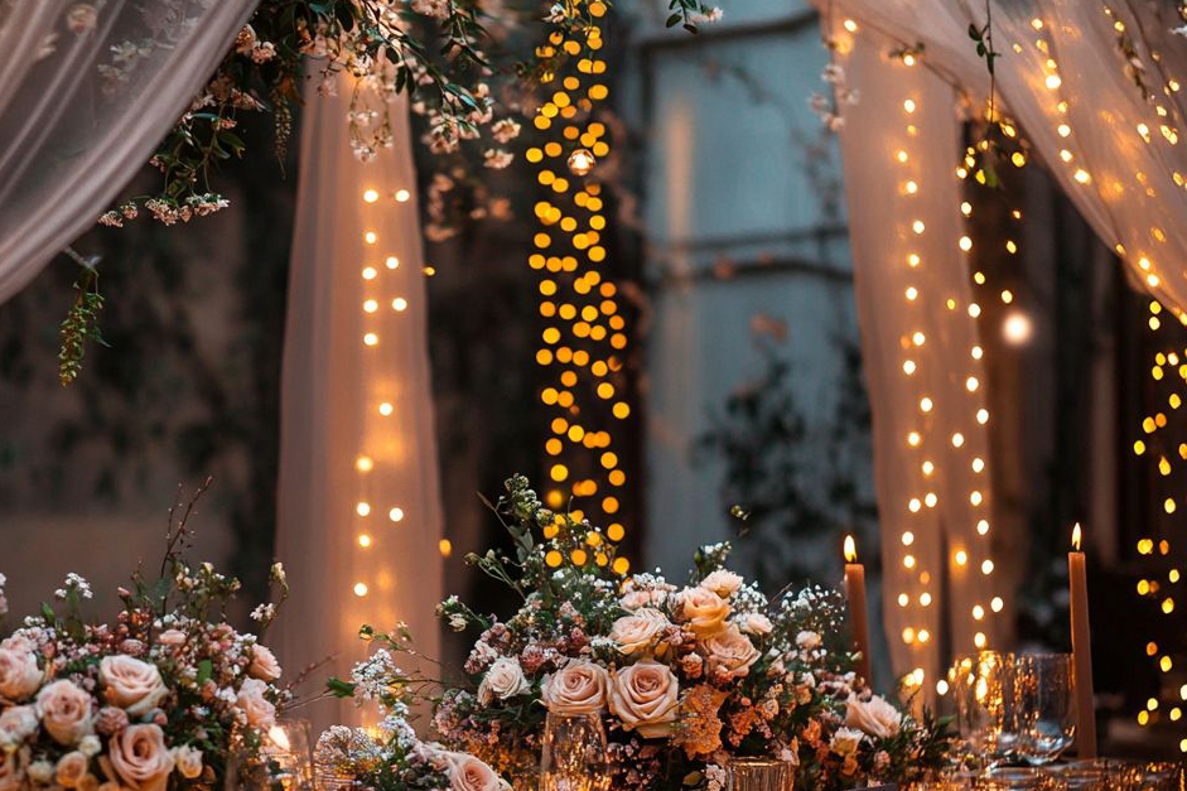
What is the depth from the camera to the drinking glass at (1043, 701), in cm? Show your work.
Edge pixels: (1041, 651), (1043, 765)
True span across the line of sight ≈ 15.5 cm
Span in pixels = sqrt((1043 - 1041)^2 + (765 - 651)^2) = 114 px
Focal length ≈ 1780 px
Distance from the camera = focal length * true span / span in pixels = 1780 * 15.5 / 114 = 242.0 cm
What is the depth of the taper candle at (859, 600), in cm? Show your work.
Edge pixels: (851, 534), (863, 679)
True span across the line of sight ≈ 20.0 cm
Span in pixels = sqrt((863 - 851)^2 + (679 - 534)^2) = 145 px
Distance from the camera = focal length * true span / span in pixels = 1780 * 20.0 / 145 = 245.5 cm
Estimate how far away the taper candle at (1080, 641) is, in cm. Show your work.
Edge pixels: (1076, 523), (1086, 759)
True span across the line of sight ≈ 32.0 cm
Span in pixels = sqrt((1086 - 1076)^2 + (759 - 523)^2) = 236 px
Distance from the camera = focal length * true span / span in pixels = 1780 * 32.0 / 236 = 241.4 cm
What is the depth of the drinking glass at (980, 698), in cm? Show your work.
Edge pixels: (983, 650), (988, 760)
True span across the line of sight ≈ 15.1 cm
Span in pixels = sqrt((988 - 983)^2 + (760 - 650)^2) = 110 px
Distance from the camera = focal length * true span / span in pixels = 1780 * 15.1 / 110 = 244.3 cm
